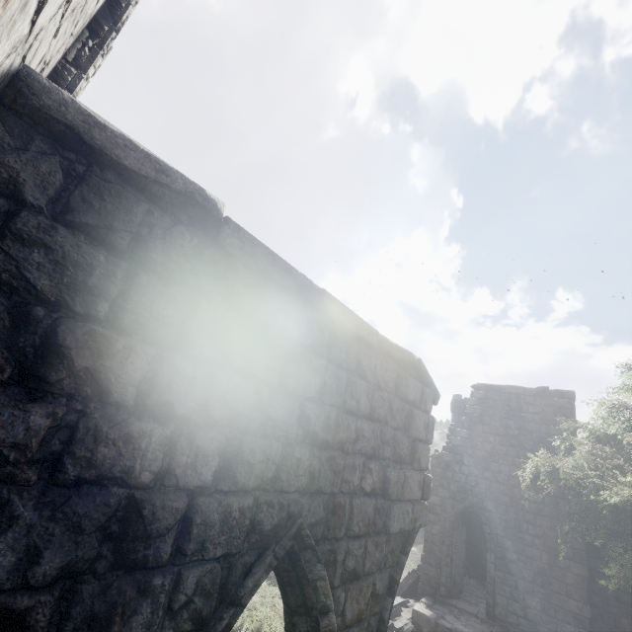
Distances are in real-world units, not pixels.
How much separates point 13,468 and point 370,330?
3.25 m

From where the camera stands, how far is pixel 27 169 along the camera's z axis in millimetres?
1554

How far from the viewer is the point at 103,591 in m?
1.69

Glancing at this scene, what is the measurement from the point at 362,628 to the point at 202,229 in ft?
14.6

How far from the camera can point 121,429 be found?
1.80 metres

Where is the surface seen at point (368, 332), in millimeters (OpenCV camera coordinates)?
(647, 200, 3869)

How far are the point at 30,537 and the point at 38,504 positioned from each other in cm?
14

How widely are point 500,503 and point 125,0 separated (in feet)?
61.5

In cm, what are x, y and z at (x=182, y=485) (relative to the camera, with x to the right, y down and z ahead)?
(-87, 110, 205)

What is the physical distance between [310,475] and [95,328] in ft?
7.31

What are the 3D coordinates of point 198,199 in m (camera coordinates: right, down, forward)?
(-0.82, -0.81, 2.21)

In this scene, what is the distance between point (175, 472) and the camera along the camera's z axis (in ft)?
6.62

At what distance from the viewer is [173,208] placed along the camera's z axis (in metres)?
2.11

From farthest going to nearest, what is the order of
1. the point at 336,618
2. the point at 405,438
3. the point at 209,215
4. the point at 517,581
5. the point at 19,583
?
1. the point at 517,581
2. the point at 405,438
3. the point at 336,618
4. the point at 209,215
5. the point at 19,583

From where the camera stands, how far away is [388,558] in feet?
13.1

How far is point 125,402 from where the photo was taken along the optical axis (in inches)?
71.9

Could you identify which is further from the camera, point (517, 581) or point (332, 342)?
point (517, 581)

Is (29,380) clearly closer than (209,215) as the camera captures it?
Yes

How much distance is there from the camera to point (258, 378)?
2572mm

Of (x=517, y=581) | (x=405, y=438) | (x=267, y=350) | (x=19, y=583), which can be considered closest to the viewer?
(x=19, y=583)

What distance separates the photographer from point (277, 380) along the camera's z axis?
2.74 m

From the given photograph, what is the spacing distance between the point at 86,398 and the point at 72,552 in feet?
2.50

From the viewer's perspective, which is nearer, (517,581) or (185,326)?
(185,326)
